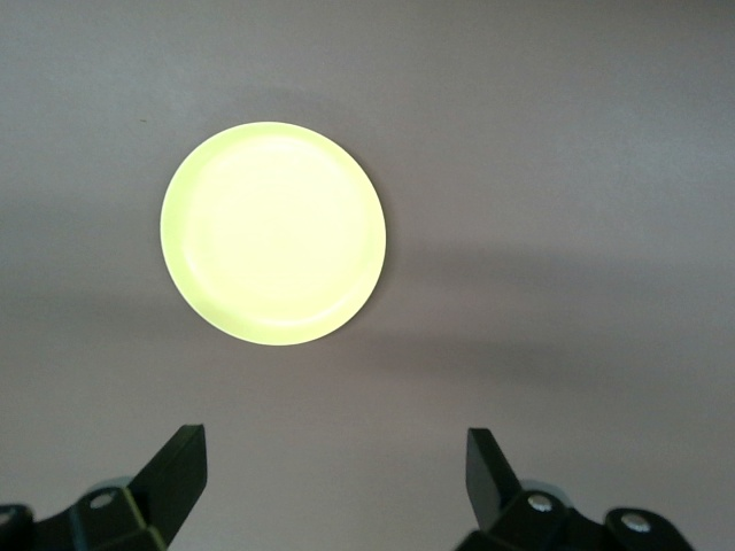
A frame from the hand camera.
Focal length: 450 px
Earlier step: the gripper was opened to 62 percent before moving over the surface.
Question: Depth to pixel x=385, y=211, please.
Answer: 14.7 inches

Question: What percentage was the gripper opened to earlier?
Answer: 62 percent

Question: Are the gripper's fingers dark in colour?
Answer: Yes, they're black.

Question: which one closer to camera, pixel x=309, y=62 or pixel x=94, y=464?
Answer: Pixel x=309, y=62

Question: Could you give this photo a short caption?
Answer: Robot gripper above a yellow-green disc

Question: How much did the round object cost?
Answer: Can't tell from a photo.

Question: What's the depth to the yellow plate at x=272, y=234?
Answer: 14.7 inches

